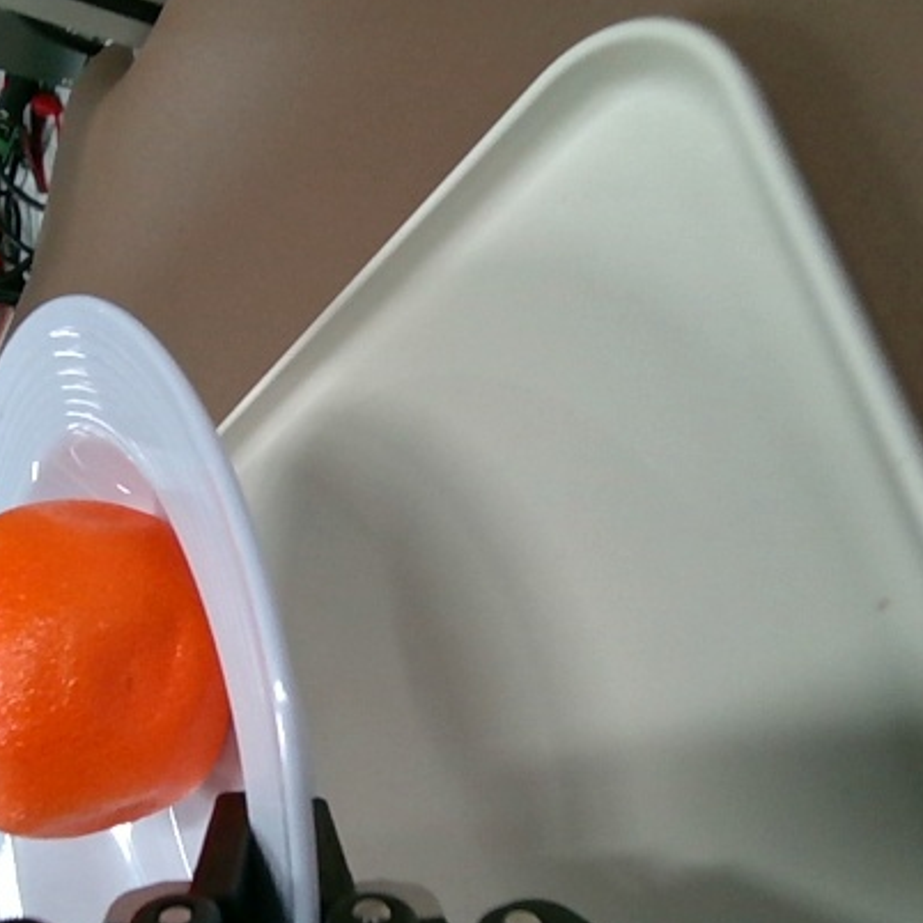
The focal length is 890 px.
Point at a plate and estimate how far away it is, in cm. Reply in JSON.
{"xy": [88, 416], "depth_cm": 19.8}
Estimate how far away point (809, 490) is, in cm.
14.4
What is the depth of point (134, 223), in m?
0.396
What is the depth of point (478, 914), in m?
0.210
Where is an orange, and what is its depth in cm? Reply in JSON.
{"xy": [76, 676], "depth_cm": 16.4}
